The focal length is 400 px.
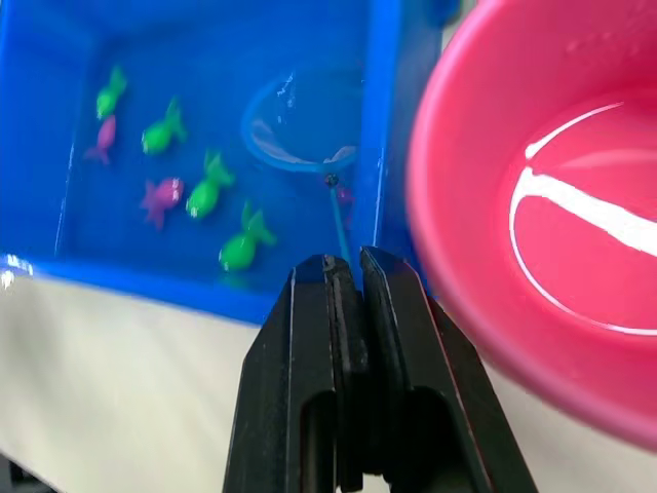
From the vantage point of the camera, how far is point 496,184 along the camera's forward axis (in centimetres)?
14.3

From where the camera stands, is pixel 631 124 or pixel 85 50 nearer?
pixel 631 124

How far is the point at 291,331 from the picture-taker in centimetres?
6.3

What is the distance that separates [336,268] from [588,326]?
106mm

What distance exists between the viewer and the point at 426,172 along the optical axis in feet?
0.325

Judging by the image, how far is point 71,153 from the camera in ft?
0.941

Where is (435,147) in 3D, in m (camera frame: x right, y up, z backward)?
(0.027, 0.024, -0.102)

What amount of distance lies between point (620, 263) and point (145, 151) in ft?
0.820

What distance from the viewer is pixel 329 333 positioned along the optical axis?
0.062 m

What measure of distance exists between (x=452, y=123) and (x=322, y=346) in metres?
0.074

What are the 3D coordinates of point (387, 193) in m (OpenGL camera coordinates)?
(0.016, 0.013, -0.110)

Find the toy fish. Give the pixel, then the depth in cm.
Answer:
(243,247), 20.0 cm

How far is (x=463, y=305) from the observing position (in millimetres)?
89

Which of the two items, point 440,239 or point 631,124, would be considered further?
point 631,124

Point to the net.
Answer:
[300,127]

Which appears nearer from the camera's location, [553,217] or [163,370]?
[553,217]

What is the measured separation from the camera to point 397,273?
0.073 meters

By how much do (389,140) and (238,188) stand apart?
0.118m

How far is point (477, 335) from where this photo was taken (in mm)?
86
